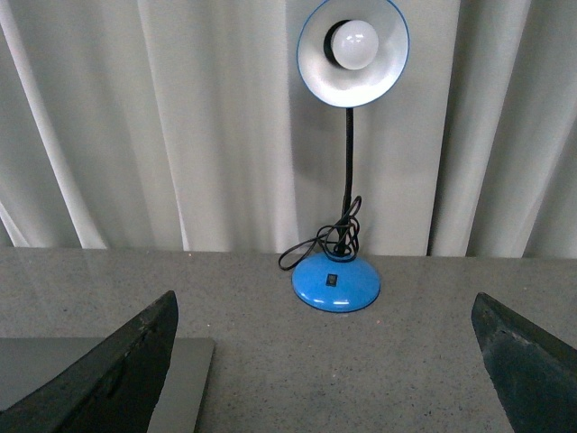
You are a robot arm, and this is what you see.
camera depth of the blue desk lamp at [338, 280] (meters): 0.529
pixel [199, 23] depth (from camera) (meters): 0.473
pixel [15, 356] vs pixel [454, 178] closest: pixel [15, 356]
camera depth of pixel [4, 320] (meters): 0.505
